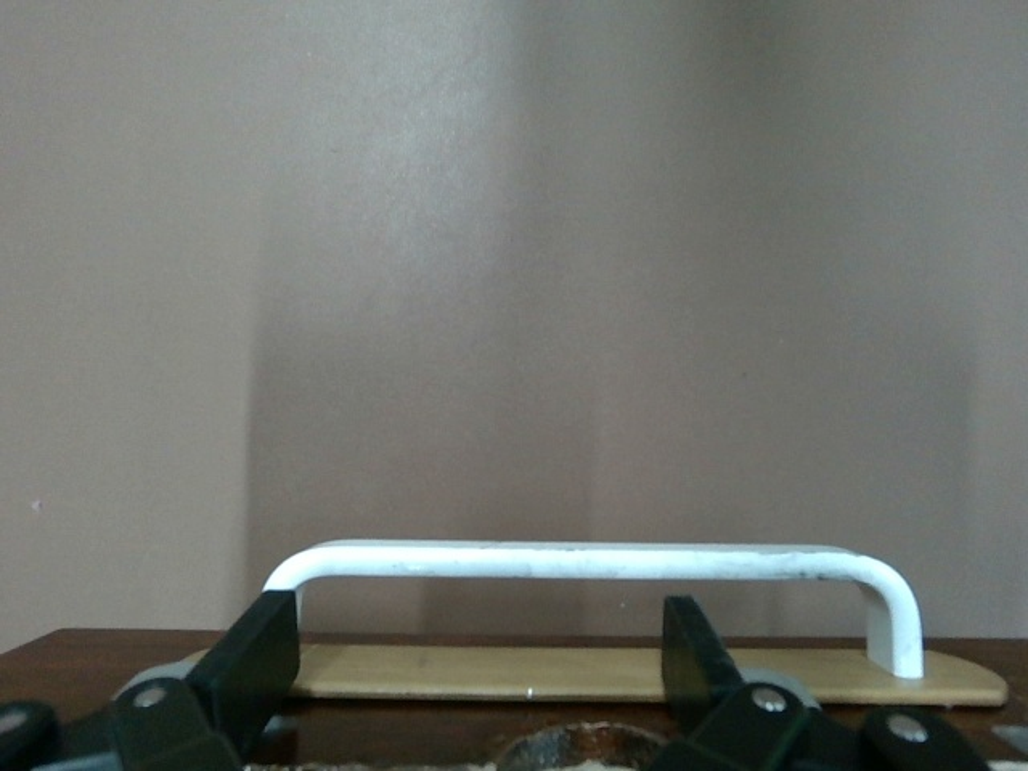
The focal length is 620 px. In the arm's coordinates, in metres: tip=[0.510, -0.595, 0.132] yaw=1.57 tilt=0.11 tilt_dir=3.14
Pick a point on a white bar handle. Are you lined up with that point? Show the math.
White bar handle: at (893, 617)
Going straight down, the gripper lands at: (499, 526)
Error right in the image: about 0.107 m
Error up in the image: about 0.001 m
Image right, in the arm's axes = (cos(yaw), sin(yaw)) = (cos(1.57), sin(1.57)) = (0.001, 1.000)
Image up, in the arm's axes = (-sin(yaw), cos(yaw)) = (-1.000, 0.001)
Move = error right * image right + error up * image up = 0.107 * (0.001, 1.000) + 0.001 * (-1.000, 0.001) = (-0.001, 0.107) m
New position = tip + move = (0.510, -0.595) + (-0.001, 0.107) = (0.509, -0.488) m
Length of the move = sqrt((-0.001)^2 + 0.107^2) = 0.107 m
Lined up (within 0.02 m)? 0.107 >= 0.02, so no
